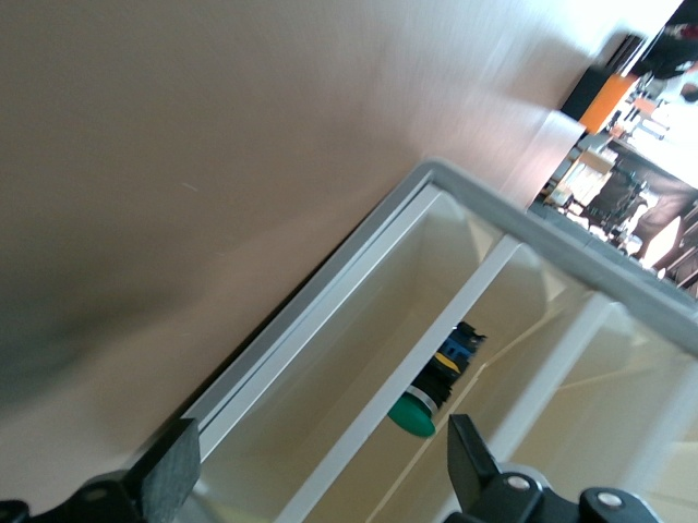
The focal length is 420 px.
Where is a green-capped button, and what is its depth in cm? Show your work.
Pixel: (416, 414)
Edges: (403, 428), (425, 406)
Apparent size = sqrt((425 - 403)^2 + (428 - 406)^2) = 31 px
Actual size ≈ 2.1 cm
Distance = focal length * actual size / apparent size = 420 * 2.1 / 31 = 28.5 cm
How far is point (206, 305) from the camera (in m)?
0.203
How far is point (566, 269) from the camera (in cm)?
28.5
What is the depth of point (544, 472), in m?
0.320
